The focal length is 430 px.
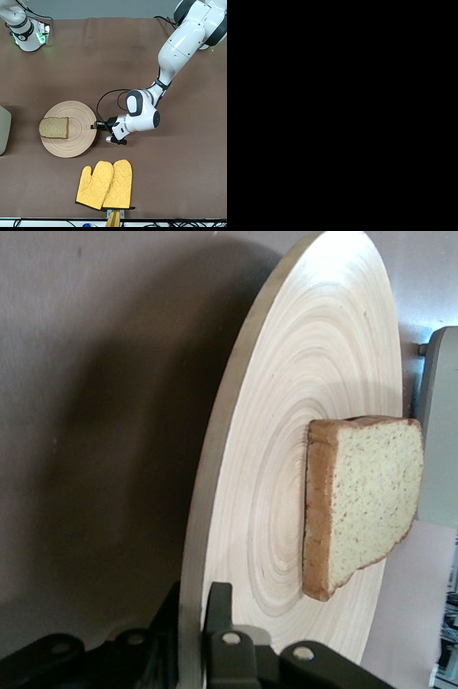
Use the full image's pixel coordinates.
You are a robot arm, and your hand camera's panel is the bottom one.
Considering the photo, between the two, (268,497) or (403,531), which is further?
(403,531)

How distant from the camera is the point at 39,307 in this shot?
0.132m

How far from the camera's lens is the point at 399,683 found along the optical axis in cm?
76.1

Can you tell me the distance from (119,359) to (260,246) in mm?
111

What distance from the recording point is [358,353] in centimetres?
27.8

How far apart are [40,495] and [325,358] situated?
0.565 feet

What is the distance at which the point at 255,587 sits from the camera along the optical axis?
0.227 meters

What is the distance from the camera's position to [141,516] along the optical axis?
0.182 meters

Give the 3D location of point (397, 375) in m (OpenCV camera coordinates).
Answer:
(0.129, -0.065, 0.332)

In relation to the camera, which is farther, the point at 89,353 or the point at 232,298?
the point at 232,298

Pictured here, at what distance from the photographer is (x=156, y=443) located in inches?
7.22

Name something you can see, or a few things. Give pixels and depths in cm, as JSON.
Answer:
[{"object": "toast", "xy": [361, 495], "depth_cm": 28.6}, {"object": "plate", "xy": [311, 412], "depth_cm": 25.5}]

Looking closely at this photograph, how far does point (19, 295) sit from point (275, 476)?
0.488 feet

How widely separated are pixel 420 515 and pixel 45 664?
0.514 m

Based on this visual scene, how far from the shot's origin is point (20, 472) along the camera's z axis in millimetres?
136

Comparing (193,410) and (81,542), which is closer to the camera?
(81,542)

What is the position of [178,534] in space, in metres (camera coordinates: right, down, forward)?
(-0.024, 0.035, 0.205)

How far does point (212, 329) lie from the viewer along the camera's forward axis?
0.660 ft
